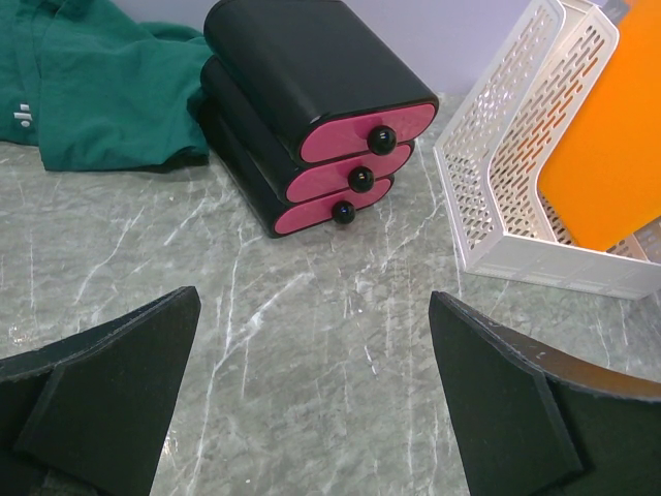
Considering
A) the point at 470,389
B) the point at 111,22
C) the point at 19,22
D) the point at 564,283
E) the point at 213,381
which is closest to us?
the point at 470,389

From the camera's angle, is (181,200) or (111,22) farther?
(111,22)

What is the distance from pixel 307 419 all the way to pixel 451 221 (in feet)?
1.195

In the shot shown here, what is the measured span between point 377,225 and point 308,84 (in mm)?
236

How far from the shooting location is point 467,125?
620 mm

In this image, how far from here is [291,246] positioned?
491mm

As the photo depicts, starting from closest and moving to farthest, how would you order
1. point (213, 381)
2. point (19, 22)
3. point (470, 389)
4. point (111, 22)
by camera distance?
point (470, 389) → point (213, 381) → point (19, 22) → point (111, 22)

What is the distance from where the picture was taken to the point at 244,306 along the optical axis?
0.428 m

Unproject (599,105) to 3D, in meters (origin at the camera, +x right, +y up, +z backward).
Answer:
(0.339, 0.181, -0.501)

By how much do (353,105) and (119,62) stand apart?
0.304 metres

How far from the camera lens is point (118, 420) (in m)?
0.095

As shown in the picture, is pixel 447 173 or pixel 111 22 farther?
pixel 447 173

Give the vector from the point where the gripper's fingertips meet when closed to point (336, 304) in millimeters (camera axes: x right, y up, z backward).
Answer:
(14, -44, -315)

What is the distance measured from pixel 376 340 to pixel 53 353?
395 millimetres

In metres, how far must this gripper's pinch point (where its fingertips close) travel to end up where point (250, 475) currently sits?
0.267

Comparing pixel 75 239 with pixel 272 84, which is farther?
pixel 75 239

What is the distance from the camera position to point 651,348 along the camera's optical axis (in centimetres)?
58.9

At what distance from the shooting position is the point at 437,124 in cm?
75.0

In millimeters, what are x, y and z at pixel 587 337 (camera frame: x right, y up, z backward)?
(361, -121, -560)

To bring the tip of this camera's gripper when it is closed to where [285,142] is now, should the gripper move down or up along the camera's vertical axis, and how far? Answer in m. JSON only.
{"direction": "up", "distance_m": 0.119}

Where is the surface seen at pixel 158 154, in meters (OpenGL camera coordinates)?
(-0.197, 0.111, -0.464)

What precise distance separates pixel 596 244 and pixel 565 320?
0.380 feet

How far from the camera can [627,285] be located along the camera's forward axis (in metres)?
0.601

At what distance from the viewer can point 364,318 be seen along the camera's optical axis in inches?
18.34

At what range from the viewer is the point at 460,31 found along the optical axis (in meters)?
0.731

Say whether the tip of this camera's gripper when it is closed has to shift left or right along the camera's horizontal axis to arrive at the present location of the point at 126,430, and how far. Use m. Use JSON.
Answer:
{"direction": "left", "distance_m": 0.044}
